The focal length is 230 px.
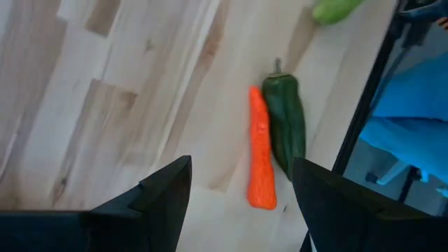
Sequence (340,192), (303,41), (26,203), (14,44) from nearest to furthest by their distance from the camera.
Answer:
(340,192) < (14,44) < (26,203) < (303,41)

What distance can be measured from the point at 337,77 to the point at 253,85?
0.399ft

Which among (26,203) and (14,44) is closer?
(14,44)

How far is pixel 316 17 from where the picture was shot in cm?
25.2

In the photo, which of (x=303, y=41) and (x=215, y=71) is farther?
(x=303, y=41)

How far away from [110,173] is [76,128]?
56mm

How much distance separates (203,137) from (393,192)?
5.368ft

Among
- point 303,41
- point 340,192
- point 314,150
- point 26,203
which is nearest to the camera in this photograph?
point 340,192

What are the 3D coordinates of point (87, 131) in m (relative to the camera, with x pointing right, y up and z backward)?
(-0.136, -0.003, -0.223)

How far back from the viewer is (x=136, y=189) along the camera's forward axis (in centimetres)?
7.0

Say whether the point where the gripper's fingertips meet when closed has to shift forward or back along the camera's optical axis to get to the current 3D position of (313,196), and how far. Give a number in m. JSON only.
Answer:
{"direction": "back", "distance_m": 0.023}

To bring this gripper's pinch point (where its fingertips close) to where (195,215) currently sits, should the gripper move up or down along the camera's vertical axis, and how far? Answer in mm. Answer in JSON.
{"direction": "down", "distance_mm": 85}

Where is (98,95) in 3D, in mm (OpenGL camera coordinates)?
(-124, 33, -221)

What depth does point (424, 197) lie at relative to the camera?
4.717 ft

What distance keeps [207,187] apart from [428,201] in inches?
71.38

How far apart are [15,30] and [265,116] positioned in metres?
0.245

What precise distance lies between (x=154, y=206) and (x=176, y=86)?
0.195 meters

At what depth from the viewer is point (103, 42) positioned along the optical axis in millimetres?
216

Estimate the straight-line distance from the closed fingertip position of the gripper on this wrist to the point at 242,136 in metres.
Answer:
0.163

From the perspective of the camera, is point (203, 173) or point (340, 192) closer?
point (340, 192)

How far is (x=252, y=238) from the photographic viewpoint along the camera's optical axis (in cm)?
29.9

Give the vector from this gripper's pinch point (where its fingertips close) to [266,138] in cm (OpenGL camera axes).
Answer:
(3.7, 0.7, -14.8)

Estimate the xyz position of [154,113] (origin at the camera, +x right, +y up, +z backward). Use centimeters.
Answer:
(-7.4, 1.6, -23.9)

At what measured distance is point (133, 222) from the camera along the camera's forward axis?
0.050 metres

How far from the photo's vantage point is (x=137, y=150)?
0.239 m

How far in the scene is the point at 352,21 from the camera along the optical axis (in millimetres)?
293

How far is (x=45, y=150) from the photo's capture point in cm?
21.4
